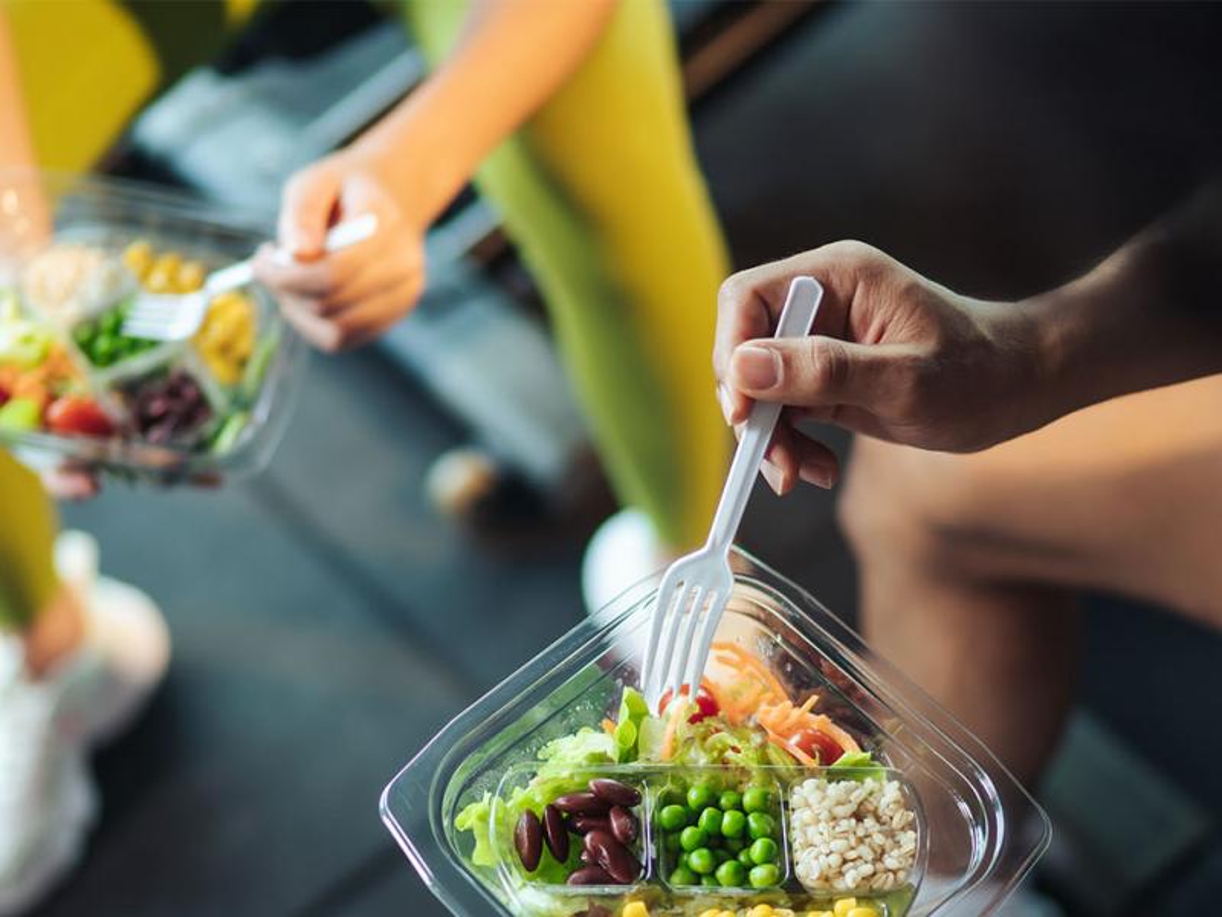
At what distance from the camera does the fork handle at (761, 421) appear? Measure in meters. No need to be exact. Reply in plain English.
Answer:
The fork handle at (761, 421) lies at roughly 0.72 meters from the camera.
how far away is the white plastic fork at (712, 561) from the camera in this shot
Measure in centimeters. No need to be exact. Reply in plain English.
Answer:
The camera sees the white plastic fork at (712, 561) at a depth of 75 centimeters.
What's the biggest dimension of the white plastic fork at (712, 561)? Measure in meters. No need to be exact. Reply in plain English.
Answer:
The longest measurement of the white plastic fork at (712, 561) is around 0.16 meters.
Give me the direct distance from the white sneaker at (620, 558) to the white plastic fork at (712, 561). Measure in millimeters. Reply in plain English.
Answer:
A straight line from the white sneaker at (620, 558) to the white plastic fork at (712, 561) would be 617 millimeters long.
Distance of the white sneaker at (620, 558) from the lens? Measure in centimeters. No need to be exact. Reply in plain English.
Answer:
The range from the camera to the white sneaker at (620, 558) is 137 centimeters.
